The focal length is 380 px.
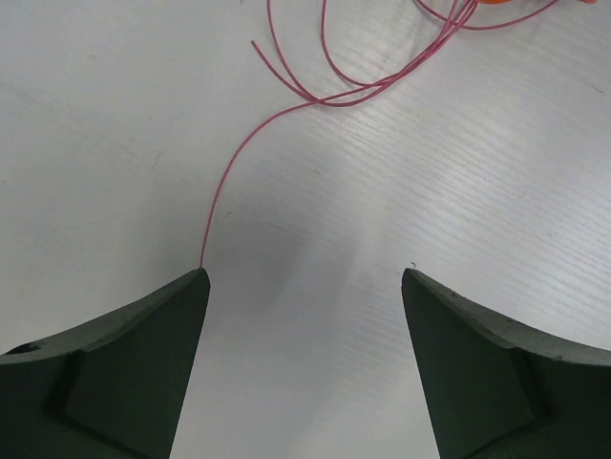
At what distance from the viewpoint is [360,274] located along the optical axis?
0.193 m

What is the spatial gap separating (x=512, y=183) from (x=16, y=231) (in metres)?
0.253

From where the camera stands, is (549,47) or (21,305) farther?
(21,305)

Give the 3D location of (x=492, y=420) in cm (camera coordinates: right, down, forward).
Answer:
(4.1, 3.8, 7.6)

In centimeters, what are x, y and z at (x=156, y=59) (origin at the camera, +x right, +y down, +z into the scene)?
(-6.6, -8.4, 17.2)

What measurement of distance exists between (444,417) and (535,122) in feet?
0.477

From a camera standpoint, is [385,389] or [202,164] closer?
[202,164]

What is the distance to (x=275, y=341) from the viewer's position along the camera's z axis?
202 mm

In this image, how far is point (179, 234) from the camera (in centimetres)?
19.2

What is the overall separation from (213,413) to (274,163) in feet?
0.476

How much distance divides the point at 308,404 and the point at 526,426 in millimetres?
162

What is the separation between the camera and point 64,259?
19.6 centimetres

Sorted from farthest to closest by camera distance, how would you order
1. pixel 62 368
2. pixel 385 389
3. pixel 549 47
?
pixel 385 389 > pixel 549 47 > pixel 62 368

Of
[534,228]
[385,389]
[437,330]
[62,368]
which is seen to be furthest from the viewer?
[385,389]

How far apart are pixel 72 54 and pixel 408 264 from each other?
189 mm

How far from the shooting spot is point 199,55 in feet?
0.563

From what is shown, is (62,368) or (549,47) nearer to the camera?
(62,368)

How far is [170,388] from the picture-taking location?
11.0cm

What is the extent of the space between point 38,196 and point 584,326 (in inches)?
11.60

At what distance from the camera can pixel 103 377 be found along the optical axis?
0.076 meters

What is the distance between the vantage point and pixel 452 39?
166 millimetres

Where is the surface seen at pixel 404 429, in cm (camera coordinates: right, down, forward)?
(6.2, 11.0, 21.1)

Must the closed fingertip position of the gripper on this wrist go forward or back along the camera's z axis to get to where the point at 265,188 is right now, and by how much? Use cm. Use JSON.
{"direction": "forward", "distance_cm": 3.5}

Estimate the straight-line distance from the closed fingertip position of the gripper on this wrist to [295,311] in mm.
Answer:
53

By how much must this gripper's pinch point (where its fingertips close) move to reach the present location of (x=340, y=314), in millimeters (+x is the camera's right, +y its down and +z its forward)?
(25, 23, 48)

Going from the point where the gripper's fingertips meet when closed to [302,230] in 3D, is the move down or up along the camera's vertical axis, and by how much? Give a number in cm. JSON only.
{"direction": "up", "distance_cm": 2.1}

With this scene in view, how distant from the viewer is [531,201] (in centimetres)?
18.1
